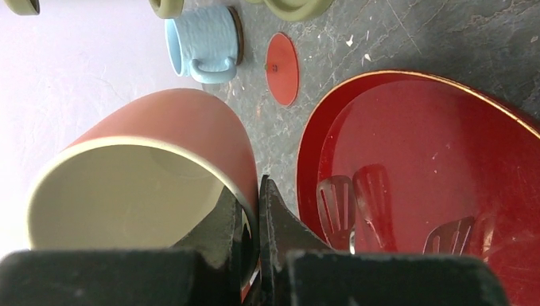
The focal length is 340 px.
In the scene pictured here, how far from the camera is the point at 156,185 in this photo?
0.553 ft

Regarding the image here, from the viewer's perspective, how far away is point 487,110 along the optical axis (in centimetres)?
20.5

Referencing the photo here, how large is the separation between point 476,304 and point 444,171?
23.4 cm

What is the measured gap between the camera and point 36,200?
4.48 inches

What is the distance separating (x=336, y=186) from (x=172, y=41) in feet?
1.145

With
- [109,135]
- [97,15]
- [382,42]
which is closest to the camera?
[109,135]

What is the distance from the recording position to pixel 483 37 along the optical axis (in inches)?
7.87

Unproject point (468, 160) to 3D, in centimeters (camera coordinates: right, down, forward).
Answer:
(12.7, 0.5, 22.4)

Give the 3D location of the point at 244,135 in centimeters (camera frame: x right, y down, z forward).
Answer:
(-1.1, -0.7, 14.4)

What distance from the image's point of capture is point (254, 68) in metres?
0.487

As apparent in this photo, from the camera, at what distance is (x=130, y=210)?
0.158 meters

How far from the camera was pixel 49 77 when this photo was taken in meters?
0.702

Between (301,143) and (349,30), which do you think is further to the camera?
(301,143)

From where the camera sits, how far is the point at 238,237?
0.085 meters

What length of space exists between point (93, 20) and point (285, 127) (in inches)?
22.49

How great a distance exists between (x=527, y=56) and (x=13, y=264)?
0.749 ft

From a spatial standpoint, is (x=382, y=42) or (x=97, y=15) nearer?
(x=382, y=42)

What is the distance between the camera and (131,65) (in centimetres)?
76.8

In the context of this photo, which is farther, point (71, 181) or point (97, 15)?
point (97, 15)

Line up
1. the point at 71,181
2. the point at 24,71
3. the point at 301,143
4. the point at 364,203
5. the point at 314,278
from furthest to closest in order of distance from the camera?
the point at 24,71 > the point at 301,143 > the point at 364,203 > the point at 71,181 > the point at 314,278

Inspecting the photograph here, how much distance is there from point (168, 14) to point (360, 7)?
6.21 inches

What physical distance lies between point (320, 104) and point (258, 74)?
0.189 m

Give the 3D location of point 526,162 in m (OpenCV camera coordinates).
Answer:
(0.140, 0.005, 0.192)
